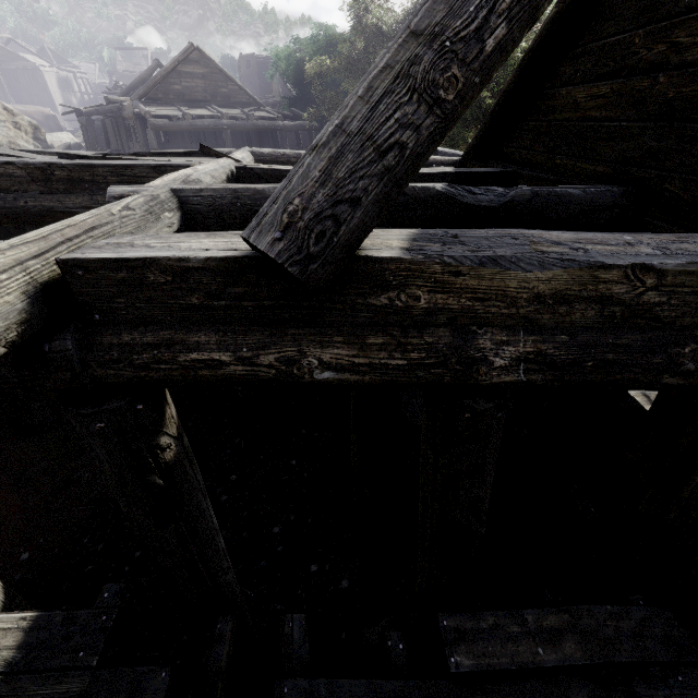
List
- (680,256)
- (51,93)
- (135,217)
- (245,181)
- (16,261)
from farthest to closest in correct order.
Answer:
(51,93) → (245,181) → (135,217) → (680,256) → (16,261)

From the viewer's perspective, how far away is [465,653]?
2781mm

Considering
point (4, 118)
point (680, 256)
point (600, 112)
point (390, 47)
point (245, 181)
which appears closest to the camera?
point (390, 47)

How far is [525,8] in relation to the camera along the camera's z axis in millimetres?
1501

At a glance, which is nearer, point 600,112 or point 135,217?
point 135,217

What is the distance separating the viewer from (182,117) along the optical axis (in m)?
20.7

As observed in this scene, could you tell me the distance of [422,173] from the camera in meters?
5.06

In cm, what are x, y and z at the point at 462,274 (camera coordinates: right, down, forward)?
(56, -37, 172)

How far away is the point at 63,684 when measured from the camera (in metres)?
2.62

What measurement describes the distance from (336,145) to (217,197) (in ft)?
6.76

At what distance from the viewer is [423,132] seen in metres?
1.48

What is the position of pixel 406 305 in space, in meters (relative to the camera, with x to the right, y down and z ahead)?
(0.30, -0.22, 1.81)

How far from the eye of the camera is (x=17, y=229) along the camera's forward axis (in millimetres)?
7785

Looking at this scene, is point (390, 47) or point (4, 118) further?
point (4, 118)

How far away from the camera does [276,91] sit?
45562 mm

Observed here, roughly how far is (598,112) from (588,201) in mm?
1330

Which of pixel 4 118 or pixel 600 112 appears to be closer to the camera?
pixel 600 112

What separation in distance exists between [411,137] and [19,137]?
30.9m

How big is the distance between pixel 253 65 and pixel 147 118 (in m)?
50.3

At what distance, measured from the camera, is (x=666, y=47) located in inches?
115

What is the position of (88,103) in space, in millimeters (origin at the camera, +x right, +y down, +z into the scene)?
(-44719, -42281, 60000)

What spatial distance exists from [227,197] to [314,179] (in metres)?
2.02

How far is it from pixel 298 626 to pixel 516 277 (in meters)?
3.33
